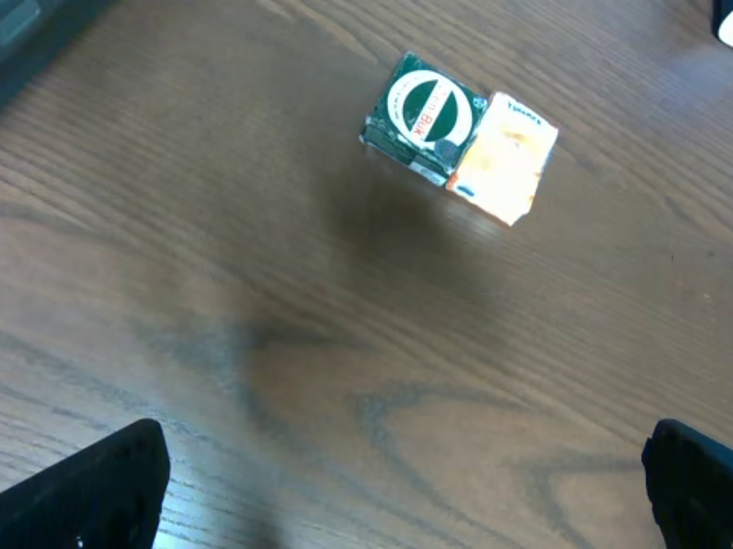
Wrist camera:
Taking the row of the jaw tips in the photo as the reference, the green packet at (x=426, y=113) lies above it.
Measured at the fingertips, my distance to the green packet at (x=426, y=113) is 25.1cm.
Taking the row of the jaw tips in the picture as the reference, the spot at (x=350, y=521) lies below it.
